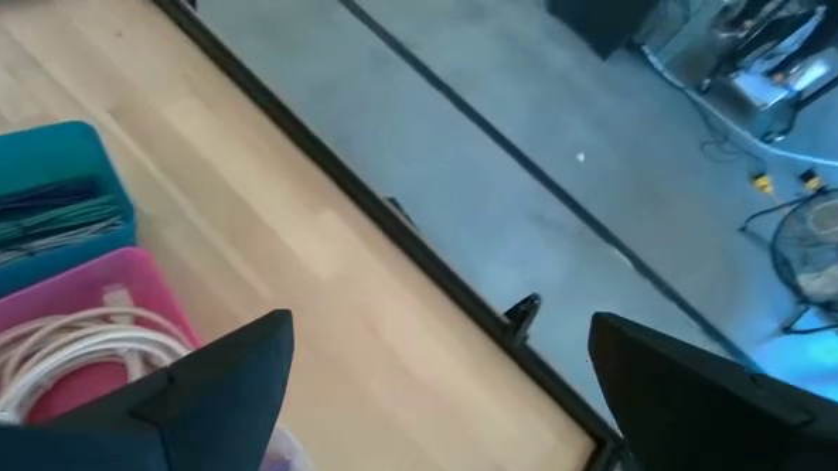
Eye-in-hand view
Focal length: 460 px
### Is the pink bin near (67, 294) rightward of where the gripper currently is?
no

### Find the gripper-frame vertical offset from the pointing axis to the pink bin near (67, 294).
It's 11.0 cm down in the gripper's frame.

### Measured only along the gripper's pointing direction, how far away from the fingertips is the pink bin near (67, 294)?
24.4 cm or so.

